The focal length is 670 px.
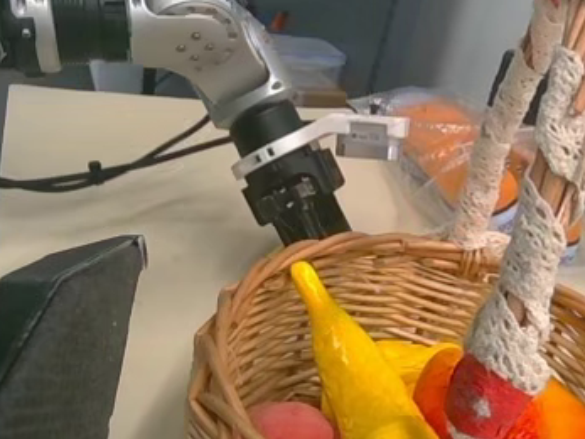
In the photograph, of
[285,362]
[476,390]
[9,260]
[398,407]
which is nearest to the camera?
[476,390]

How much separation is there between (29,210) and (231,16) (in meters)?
0.235

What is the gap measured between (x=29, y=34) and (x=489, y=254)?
0.894ft

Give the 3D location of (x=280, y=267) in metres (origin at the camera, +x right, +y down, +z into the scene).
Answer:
(-0.005, 0.022, 0.308)

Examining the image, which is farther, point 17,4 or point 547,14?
point 17,4

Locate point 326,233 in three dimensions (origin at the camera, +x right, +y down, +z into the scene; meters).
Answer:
(0.022, 0.009, 0.430)

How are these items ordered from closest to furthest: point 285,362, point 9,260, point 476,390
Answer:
point 476,390
point 285,362
point 9,260

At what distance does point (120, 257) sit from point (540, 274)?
10.6 cm

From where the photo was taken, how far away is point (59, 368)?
0.073 meters

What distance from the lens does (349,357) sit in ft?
0.882

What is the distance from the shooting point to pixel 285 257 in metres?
0.308

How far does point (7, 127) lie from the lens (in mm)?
629

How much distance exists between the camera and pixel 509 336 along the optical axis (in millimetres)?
159

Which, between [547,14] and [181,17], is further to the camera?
[181,17]

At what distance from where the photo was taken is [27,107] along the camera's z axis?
2.236 ft

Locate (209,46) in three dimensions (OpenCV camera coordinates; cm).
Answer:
(-4.8, -10.3, 39.6)

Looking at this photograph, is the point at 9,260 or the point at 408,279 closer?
the point at 408,279

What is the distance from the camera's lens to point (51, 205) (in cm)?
52.5

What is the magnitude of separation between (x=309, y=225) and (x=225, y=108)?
0.094m

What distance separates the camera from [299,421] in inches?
10.69

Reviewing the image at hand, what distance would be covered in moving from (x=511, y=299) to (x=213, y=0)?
0.919 ft

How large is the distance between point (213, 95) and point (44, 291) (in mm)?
365

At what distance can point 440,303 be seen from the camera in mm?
364
